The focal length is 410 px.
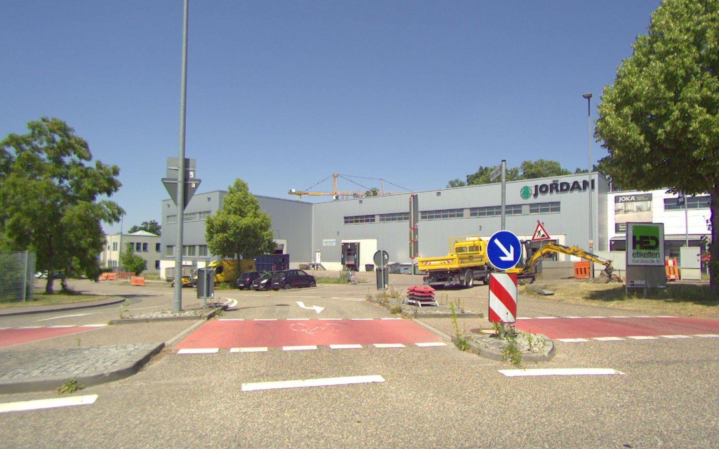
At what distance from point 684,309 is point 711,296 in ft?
7.68

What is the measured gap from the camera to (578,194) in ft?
147

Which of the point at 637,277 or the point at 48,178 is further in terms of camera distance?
the point at 48,178

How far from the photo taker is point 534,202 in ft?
160

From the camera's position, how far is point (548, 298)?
14621mm

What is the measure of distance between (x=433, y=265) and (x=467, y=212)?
31.9 m

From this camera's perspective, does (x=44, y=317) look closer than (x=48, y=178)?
Yes

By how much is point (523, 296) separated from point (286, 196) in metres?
55.8

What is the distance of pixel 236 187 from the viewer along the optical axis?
122 feet

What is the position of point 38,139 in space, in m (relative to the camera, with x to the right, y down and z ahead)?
(-17.01, -4.31, 21.96)

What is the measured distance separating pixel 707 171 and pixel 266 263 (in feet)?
149

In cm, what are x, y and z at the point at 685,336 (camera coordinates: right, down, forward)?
(560, 186, 696)

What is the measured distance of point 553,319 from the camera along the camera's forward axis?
913 centimetres

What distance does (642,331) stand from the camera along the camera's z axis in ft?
24.5

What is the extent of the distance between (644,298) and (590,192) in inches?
1394

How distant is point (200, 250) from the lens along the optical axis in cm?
6210

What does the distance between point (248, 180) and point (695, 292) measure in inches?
1306

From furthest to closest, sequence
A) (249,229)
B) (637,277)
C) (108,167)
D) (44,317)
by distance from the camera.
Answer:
(249,229), (108,167), (637,277), (44,317)

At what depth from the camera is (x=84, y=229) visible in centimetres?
2331

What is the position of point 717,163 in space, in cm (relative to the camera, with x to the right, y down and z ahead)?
(1020, -167, 1166)

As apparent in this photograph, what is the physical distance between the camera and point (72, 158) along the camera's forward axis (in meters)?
24.0

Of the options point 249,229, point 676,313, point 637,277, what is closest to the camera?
point 676,313
